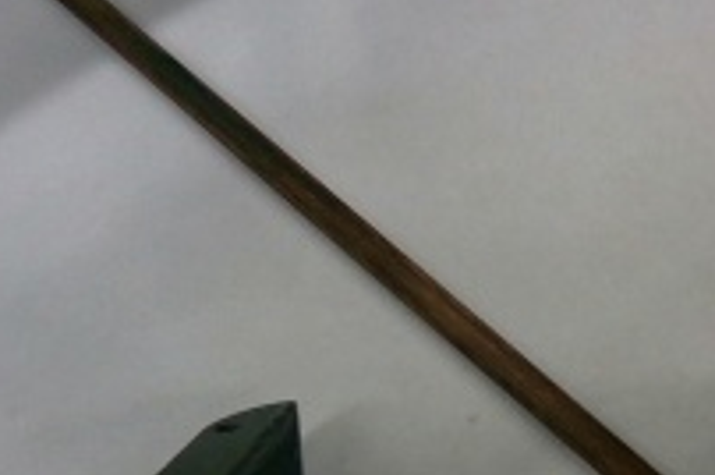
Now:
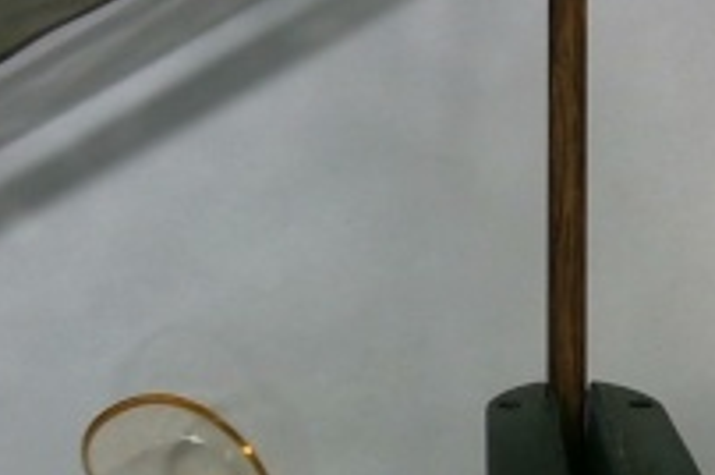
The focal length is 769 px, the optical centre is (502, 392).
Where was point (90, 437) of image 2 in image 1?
out of view
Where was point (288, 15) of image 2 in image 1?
out of view
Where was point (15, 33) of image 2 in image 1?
out of view
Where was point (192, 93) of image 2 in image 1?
out of view
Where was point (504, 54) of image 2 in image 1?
out of view
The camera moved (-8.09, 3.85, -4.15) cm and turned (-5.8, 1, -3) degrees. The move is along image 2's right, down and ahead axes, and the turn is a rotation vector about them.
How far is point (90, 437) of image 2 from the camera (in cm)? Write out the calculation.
Match in image 1: out of view, so can't triangulate
Depth ~ 13.9 cm
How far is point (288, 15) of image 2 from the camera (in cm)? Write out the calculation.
Match in image 1: out of view, so can't triangulate
Depth ~ 14.1 cm
